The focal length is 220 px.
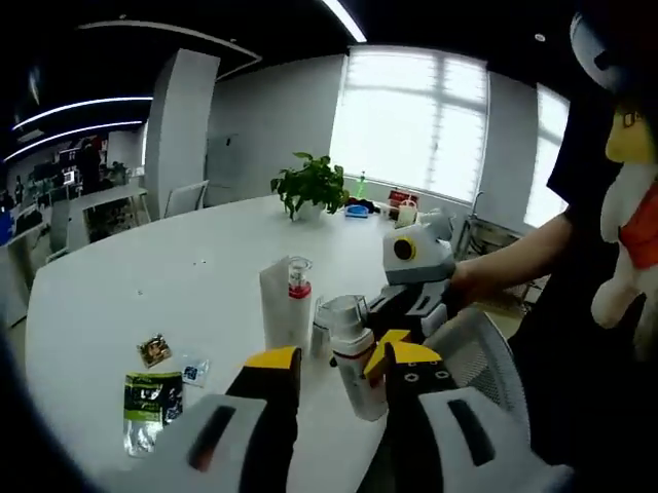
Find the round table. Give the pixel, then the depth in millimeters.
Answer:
(154,277), 449 millimeters

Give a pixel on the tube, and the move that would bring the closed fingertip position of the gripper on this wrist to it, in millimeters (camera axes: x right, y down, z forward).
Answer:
(280, 309), offset (-71, 39, 161)

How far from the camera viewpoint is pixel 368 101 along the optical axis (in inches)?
83.60

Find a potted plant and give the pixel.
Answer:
[311,185]

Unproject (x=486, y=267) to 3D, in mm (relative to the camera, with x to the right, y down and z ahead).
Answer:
(205, 30, 237)

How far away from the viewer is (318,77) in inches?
86.58

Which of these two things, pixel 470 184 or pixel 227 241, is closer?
pixel 227 241

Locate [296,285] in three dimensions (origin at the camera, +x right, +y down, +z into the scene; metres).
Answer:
(-0.055, 0.059, 0.316)

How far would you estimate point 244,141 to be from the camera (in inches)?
111.12

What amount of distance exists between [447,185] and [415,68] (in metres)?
1.468

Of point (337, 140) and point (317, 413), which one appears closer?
point (317, 413)

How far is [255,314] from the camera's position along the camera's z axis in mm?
426

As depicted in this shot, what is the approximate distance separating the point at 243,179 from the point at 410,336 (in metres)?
3.385

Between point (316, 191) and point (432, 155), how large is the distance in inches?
69.49

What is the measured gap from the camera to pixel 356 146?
2.365 m

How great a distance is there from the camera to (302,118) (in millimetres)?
2445

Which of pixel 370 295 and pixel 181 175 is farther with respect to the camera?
pixel 181 175

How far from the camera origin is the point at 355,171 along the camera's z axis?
2.470 meters

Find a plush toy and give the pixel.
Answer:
[627, 236]

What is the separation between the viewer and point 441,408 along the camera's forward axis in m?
0.049

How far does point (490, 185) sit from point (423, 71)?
4.965 feet
